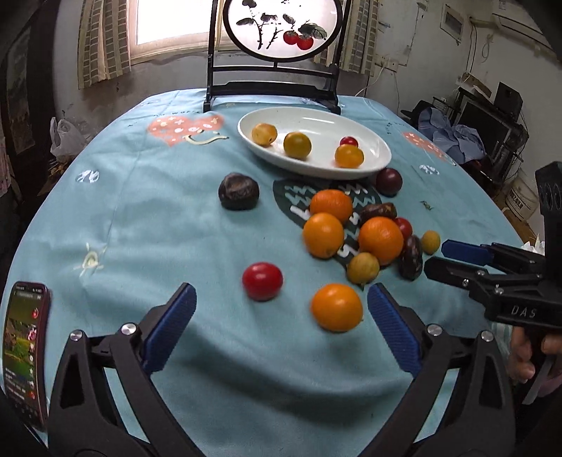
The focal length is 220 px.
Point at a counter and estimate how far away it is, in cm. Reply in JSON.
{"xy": [157, 218], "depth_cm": 20.4}
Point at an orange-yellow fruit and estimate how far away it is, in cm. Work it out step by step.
Location: (263, 134)
Edges: (251, 129), (275, 139)
Size in the image = sqrt((275 - 251)**2 + (139 - 129)**2) = 26 px
Actual size ~ 3.8 cm
Distance = focal length * actual size / size in the image = 220 * 3.8 / 26 = 32.2 cm
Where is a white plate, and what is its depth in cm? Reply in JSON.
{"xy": [381, 154], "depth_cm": 32.7}
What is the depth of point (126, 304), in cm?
12.8
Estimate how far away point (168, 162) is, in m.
0.27
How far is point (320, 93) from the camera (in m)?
0.54
